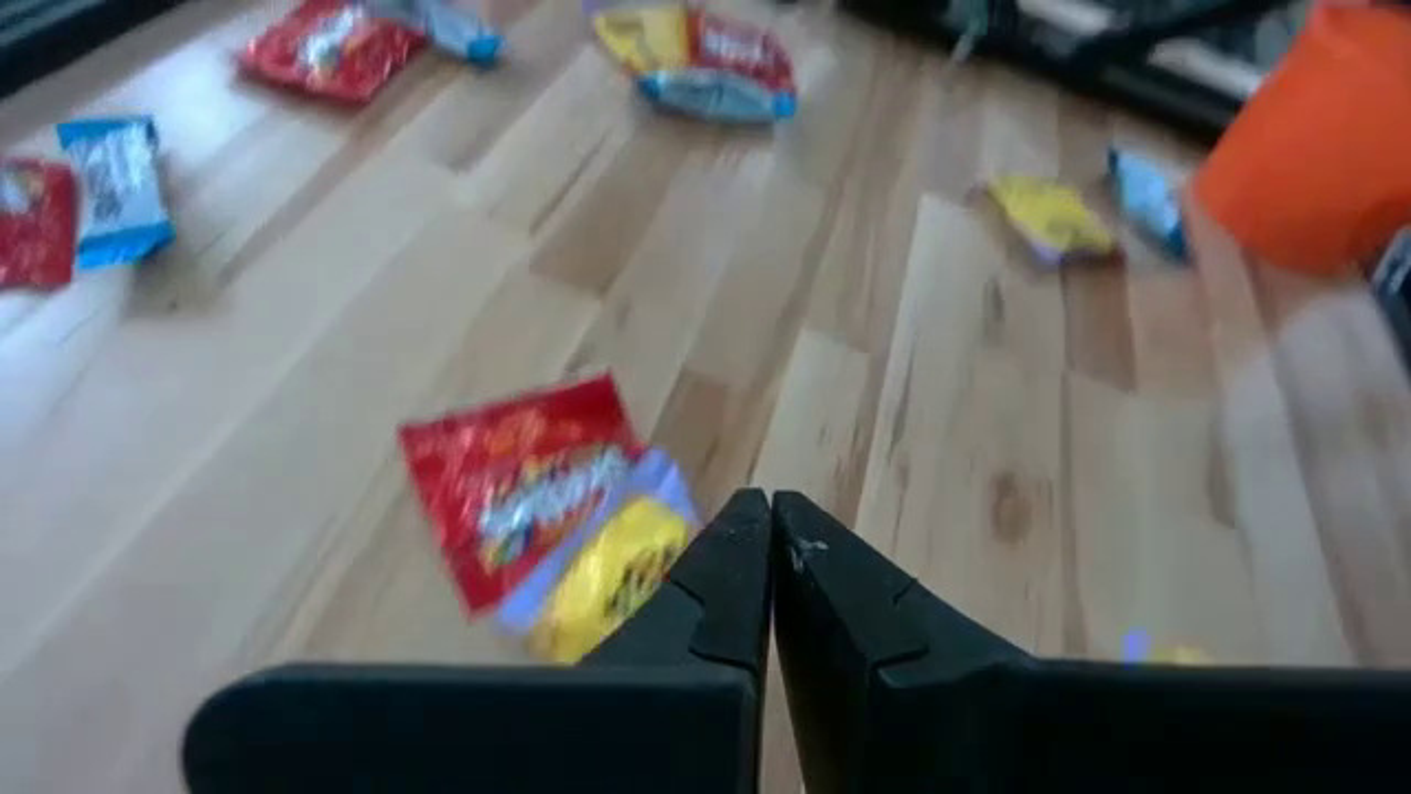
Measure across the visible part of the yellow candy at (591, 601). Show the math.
True span ≈ 6.2 cm
Edges: (546, 655), (669, 511)
Span in pixels = √((669 - 546)² + (655 - 511)²) = 189 px
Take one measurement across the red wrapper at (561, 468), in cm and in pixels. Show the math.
True span ≈ 7.8 cm
Edges: (432, 522), (634, 438)
Span in pixels = √((634 - 432)² + (522 - 438)²) = 219 px
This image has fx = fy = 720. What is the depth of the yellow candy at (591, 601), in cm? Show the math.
Distance = focal length · true span / span in pixels = 720 · 6.2 / 189 = 23.6 cm
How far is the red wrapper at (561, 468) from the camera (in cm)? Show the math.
Distance = focal length · true span / span in pixels = 720 · 7.8 / 219 = 25.6 cm
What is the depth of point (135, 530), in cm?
22.2
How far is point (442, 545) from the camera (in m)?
0.240
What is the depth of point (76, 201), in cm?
28.1
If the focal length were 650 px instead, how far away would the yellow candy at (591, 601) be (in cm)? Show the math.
Distance = focal length · true span / span in pixels = 650 · 6.2 / 189 = 21.3 cm
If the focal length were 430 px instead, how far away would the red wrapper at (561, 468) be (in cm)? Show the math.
Distance = focal length · true span / span in pixels = 430 · 7.8 / 219 = 15.3 cm
